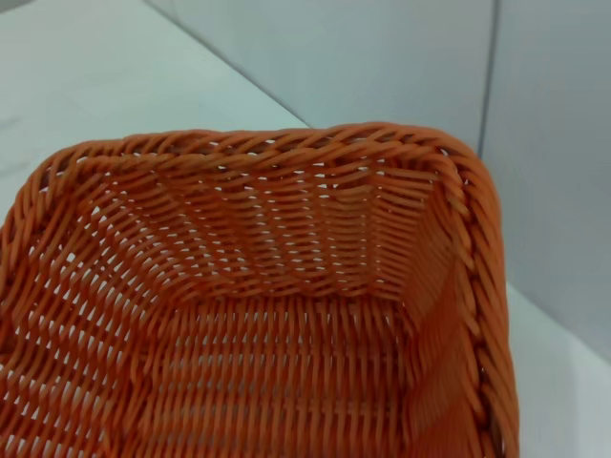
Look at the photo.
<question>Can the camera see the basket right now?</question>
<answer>Yes.</answer>
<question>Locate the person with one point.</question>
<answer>This image doesn't seem to have a person in it.</answer>
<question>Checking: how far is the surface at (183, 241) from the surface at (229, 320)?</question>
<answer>56 mm.</answer>
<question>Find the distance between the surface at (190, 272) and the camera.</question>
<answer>346 mm.</answer>
